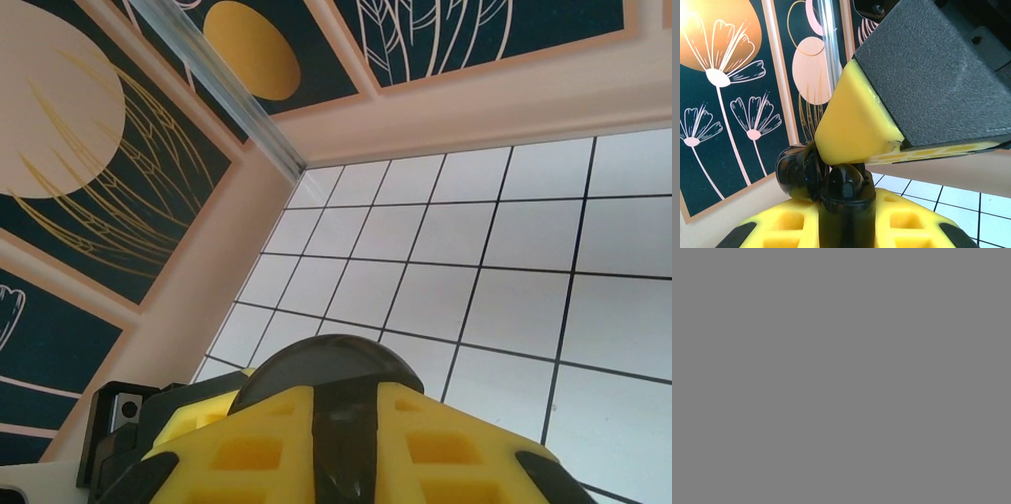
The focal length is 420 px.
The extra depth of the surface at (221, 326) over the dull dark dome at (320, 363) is 58.4 centimeters.
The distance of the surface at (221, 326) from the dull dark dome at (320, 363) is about 61.9 centimeters.
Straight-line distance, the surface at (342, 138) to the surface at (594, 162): 42.0 centimeters.
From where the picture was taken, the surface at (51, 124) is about 56.0 centimeters away.
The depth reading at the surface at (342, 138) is 76.9 centimeters.
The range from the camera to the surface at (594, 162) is 49.4 centimeters.
